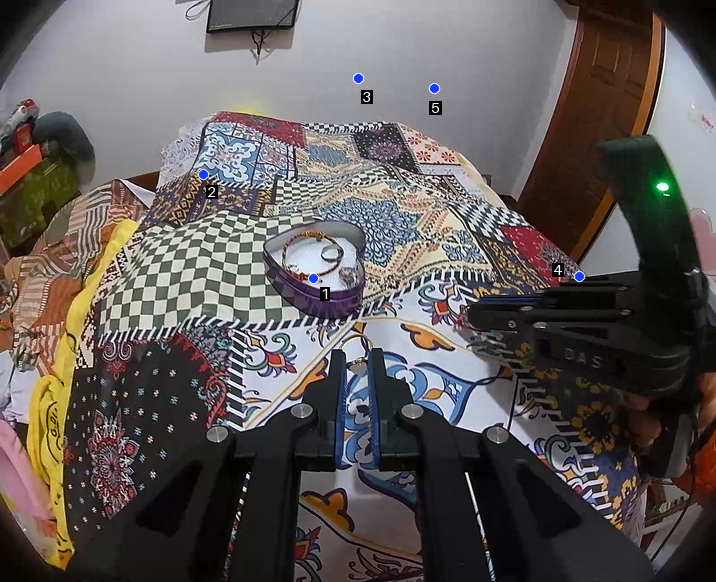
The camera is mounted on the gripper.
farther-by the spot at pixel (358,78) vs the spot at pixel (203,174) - 0.716 m
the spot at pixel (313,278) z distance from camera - 0.235 m
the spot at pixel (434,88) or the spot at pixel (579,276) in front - the spot at pixel (579,276)
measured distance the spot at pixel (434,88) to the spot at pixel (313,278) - 1.561 m
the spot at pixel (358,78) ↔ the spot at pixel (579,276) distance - 1.342 m
